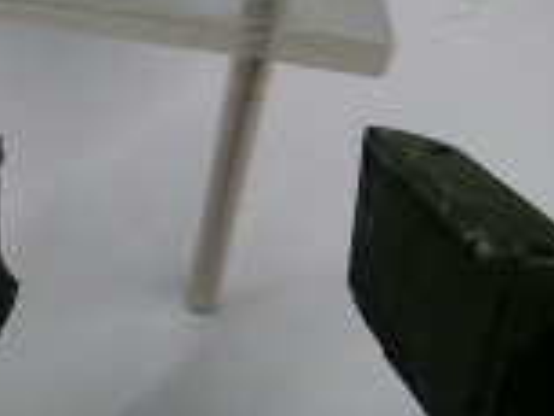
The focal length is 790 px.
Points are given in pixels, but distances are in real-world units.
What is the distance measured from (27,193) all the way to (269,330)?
56mm

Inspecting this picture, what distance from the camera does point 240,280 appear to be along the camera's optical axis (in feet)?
0.51

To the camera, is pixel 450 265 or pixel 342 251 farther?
pixel 342 251

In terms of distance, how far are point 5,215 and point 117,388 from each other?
0.141 feet

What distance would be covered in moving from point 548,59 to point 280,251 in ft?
0.32

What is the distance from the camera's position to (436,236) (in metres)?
0.09

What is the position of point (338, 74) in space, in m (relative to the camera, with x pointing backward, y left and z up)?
(-0.194, -0.014, 0.032)

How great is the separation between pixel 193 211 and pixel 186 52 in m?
0.05

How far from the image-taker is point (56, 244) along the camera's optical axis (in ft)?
0.49

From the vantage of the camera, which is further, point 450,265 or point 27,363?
point 27,363

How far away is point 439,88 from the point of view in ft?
0.66

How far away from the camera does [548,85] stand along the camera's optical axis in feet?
0.69

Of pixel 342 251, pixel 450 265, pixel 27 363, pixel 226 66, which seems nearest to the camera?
pixel 450 265

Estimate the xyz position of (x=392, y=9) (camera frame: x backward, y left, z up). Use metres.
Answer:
(-0.216, -0.029, 0.053)

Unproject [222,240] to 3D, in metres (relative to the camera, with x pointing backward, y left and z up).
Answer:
(-0.139, 0.010, -0.006)

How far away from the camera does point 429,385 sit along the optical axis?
92 mm

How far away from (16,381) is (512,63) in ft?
0.48

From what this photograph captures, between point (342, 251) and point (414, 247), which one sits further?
point (342, 251)

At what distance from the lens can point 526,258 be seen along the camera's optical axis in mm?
78

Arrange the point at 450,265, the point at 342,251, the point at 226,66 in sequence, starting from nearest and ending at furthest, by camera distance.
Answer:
the point at 450,265 → the point at 342,251 → the point at 226,66

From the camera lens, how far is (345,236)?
168 millimetres

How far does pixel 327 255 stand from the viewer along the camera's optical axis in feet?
0.54
